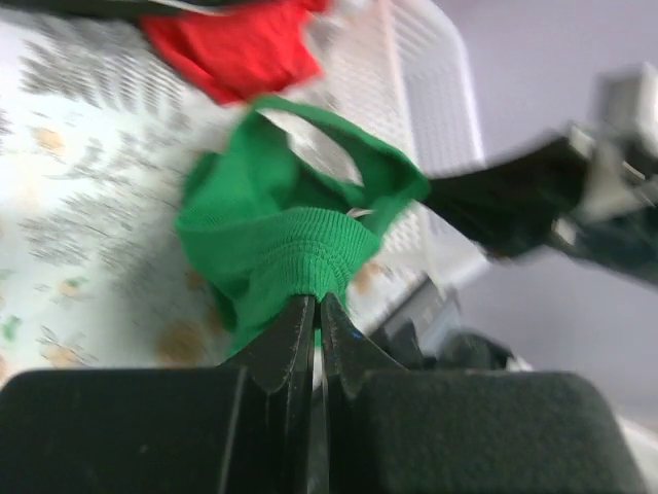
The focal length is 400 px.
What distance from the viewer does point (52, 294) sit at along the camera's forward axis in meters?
0.24

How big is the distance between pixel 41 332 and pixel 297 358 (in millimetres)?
215

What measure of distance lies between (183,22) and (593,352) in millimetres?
718

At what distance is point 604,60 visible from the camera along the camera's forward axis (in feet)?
1.71

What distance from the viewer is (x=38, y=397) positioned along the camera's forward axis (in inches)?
1.24

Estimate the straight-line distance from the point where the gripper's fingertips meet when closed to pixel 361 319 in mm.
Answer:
355

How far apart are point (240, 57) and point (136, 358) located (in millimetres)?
242

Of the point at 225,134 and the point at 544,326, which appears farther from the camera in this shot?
the point at 544,326

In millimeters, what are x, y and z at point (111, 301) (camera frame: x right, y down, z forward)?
(-137, 33, 262)

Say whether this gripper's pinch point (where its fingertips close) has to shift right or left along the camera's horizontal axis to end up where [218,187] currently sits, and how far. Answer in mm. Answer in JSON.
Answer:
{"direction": "left", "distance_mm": 66}

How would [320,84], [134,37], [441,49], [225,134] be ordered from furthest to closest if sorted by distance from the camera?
[441,49] → [320,84] → [225,134] → [134,37]

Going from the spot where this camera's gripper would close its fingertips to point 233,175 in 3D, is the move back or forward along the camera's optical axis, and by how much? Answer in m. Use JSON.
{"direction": "forward", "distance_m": 0.130}

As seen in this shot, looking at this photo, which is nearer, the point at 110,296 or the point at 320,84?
the point at 110,296

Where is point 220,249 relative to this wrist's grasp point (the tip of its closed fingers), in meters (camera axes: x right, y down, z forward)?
(-0.047, -0.019, 0.046)

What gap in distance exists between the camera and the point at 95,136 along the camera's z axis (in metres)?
0.27

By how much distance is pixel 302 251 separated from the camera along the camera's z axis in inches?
6.02

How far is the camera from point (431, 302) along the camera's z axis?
26.09 inches

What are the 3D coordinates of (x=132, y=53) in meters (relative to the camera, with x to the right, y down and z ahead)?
(-0.139, -0.145, 0.293)

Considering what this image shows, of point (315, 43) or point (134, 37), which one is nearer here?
point (134, 37)

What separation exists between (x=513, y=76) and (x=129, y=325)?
598 mm

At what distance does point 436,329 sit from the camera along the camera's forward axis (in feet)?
2.18

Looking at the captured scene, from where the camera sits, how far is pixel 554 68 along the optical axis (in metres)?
0.55

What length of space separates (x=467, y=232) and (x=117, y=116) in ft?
0.91

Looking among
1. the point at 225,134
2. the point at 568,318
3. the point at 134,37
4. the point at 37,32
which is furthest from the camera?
the point at 568,318

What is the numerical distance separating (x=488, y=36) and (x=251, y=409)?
0.69 m

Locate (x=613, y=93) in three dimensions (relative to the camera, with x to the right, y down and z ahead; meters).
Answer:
(0.158, -0.085, 0.215)

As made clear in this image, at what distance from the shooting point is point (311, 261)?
0.489 ft
